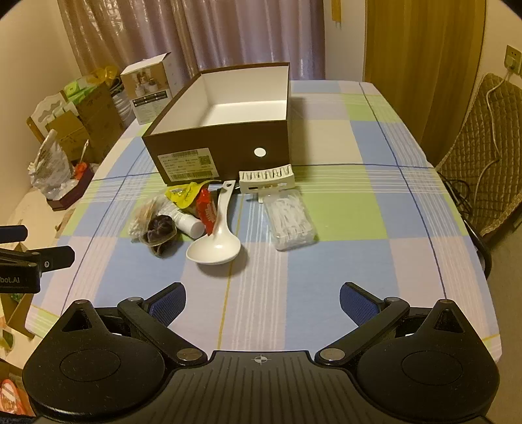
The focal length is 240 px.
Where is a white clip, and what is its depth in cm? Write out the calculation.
Location: (266, 179)
Endpoints: (240, 188), (294, 180)
Size in the image = sqrt((294 - 240)^2 + (188 - 180)^2) = 55 px
Physical size ≈ 8.3 cm
Depth = focal length * physical size / size in the image = 240 * 8.3 / 55 = 36.2 cm
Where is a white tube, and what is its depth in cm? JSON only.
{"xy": [187, 222], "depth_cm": 33.6}
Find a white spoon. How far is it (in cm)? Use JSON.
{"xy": [215, 247], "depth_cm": 31.7}
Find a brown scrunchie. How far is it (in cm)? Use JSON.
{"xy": [160, 231], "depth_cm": 31.6}
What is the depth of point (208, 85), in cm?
57.7
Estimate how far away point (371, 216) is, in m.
0.34
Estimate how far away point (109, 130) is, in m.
1.16
